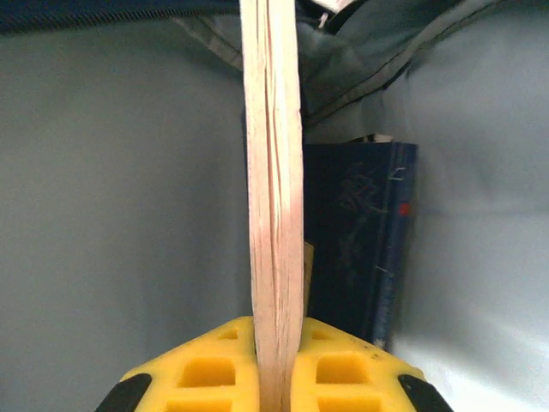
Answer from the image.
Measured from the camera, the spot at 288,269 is 7.1 centimeters away.
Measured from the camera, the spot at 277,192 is 7.0 centimeters away.
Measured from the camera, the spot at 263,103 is 6.8 centimeters away.
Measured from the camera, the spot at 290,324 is 7.0 centimeters away.
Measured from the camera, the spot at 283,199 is 7.0 centimeters away.
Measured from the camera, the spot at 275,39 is 6.7 centimeters away.
